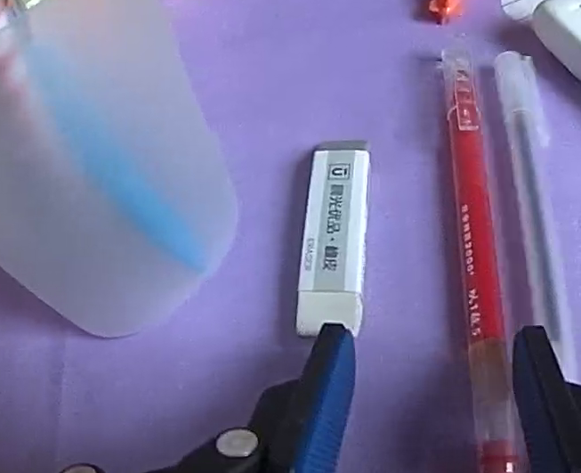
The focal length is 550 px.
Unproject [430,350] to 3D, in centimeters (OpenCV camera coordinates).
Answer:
(3.4, 2.9, 13.2)

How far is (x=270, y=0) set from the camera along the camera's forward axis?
21.7cm

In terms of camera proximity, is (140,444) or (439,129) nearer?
(140,444)

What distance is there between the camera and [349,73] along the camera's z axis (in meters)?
0.186

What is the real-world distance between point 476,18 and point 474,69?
30 millimetres

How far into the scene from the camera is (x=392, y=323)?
13.8 centimetres

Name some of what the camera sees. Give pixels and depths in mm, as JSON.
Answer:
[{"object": "red pen", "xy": [476, 245], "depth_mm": 138}, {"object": "frosted cup", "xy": [57, 148], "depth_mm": 97}]

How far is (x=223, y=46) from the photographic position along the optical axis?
0.207 metres

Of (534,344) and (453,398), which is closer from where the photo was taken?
(534,344)

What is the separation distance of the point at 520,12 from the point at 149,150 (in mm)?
156

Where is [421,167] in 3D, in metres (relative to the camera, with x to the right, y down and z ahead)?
(0.039, -0.021, 0.160)

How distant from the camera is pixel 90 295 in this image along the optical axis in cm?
13.5

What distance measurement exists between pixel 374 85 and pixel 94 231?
0.109 meters

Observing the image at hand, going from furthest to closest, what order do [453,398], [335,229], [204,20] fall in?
[204,20] → [335,229] → [453,398]

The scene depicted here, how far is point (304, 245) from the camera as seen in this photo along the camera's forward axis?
0.473 ft

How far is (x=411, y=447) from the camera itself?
121 millimetres

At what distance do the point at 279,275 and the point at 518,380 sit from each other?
0.236ft

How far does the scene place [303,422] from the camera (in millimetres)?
89
